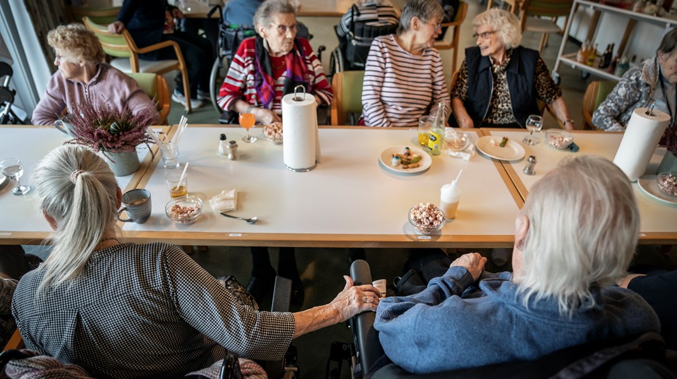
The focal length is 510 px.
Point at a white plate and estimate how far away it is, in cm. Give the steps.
Location: (498, 151)
Edges: (476, 143), (523, 154)
Apparent size = √((523 − 476)² + (154 − 143)²) = 48 px
Physical size ≈ 19.3 cm
Depth = focal length × physical size ÷ apparent size = 510 × 19.3 ÷ 48 = 205.1 cm
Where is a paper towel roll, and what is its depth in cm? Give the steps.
Location: (300, 132)
Edges: (298, 93), (301, 170)
Apparent size = √((301 − 298)² + (170 − 93)²) = 77 px
Physical size ≈ 27.7 cm
Depth = focal length × physical size ÷ apparent size = 510 × 27.7 ÷ 77 = 183.5 cm
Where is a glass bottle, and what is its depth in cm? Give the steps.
Location: (437, 132)
Edges: (433, 155), (441, 102)
Apparent size = √((441 − 433)² + (155 − 102)²) = 54 px
Physical size ≈ 21.0 cm
Depth = focal length × physical size ÷ apparent size = 510 × 21.0 ÷ 54 = 198.3 cm
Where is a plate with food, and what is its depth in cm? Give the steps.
Location: (405, 159)
Edges: (378, 157), (432, 162)
Apparent size = √((432 − 378)² + (162 − 157)²) = 54 px
Physical size ≈ 20.4 cm
Depth = focal length × physical size ÷ apparent size = 510 × 20.4 ÷ 54 = 192.7 cm
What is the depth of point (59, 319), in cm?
119.6
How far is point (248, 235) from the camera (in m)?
1.591
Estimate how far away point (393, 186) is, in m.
1.829
